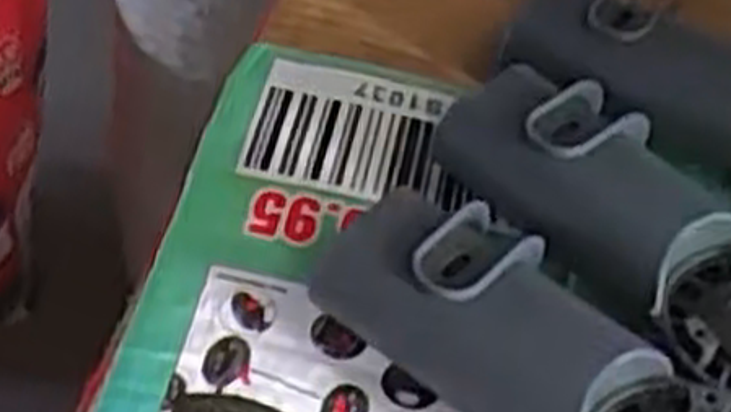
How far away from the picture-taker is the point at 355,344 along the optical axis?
1.408ft

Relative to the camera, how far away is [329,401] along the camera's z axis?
42.0 centimetres

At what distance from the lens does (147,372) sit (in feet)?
1.388

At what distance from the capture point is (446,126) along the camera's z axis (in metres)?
0.492

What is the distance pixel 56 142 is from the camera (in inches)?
78.72

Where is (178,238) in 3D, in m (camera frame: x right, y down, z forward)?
(-0.069, 0.012, 0.456)

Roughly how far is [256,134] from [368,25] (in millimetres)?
76

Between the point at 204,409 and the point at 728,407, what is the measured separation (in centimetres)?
16.6

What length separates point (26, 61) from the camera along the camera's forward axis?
1.263 m

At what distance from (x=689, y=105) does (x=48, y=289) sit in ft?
3.235

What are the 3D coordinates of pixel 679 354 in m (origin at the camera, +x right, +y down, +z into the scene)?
(0.101, 0.048, 0.422)

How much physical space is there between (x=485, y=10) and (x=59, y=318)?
90.1 cm

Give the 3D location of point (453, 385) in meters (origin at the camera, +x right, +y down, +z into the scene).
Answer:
(0.028, 0.058, 0.414)

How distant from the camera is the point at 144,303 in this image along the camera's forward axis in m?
0.440

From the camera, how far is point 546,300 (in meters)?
0.407

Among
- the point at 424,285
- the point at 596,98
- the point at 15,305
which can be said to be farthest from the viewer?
the point at 15,305

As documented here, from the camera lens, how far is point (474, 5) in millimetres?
559

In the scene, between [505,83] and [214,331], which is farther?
[505,83]

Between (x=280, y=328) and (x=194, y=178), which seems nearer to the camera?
(x=280, y=328)

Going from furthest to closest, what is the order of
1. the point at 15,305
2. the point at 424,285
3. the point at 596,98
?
the point at 15,305 → the point at 596,98 → the point at 424,285

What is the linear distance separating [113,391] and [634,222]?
185mm

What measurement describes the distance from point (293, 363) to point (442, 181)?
0.101 meters

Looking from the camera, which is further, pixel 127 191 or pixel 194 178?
pixel 127 191
